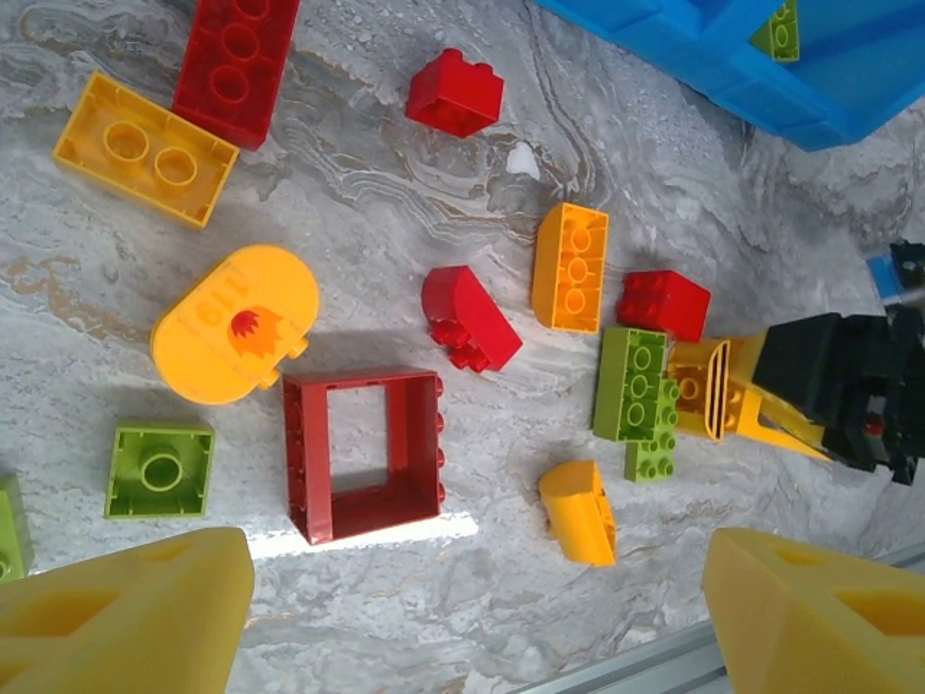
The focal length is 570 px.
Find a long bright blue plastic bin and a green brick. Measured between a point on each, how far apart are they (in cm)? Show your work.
Long bright blue plastic bin: pixel (856, 75), depth ≈ 35.6 cm
Green brick: pixel (162, 461), depth ≈ 20.2 cm
Offset in the image plane ≈ 41.5 cm
Depth offset = 35.6 − 20.2 = 15.4 cm
Straight-line distance = √(offset in the image plane² + depth offset²) = √(41.5² + 15.4²) = 44.3 cm
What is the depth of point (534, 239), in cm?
30.2
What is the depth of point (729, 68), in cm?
30.0
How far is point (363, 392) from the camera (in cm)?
25.9
